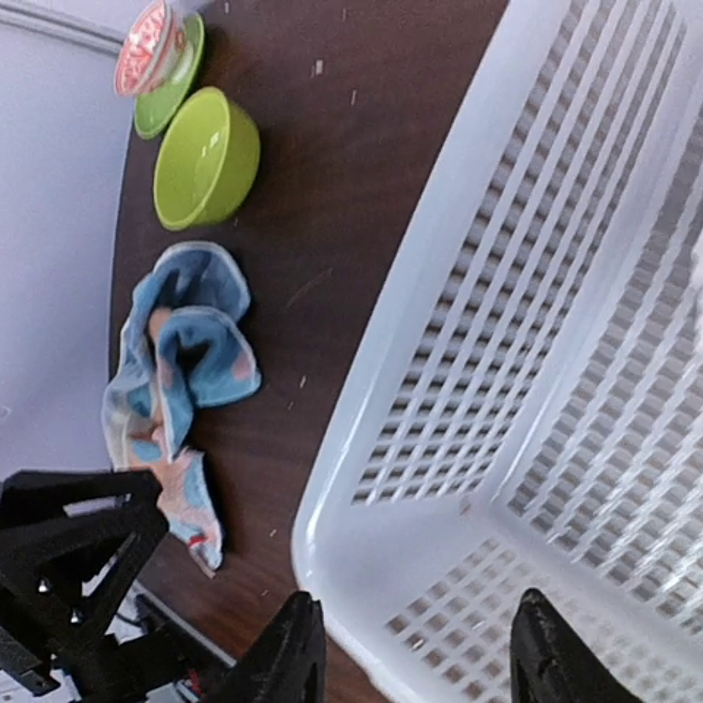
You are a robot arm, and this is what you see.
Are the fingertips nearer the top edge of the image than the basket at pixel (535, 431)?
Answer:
No.
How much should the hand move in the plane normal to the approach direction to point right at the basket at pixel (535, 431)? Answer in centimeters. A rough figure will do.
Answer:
Right: 6cm, then down: 5cm.
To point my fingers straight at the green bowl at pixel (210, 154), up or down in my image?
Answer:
Up.
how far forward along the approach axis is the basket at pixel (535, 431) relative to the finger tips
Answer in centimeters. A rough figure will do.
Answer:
Around 14cm.
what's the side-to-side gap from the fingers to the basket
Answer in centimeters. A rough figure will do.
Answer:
Right: 6cm.
